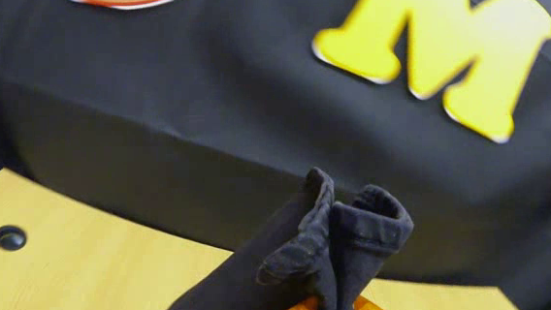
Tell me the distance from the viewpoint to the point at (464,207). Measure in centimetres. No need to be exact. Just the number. 46
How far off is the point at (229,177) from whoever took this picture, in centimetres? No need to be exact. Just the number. 43
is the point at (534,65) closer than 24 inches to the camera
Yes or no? yes
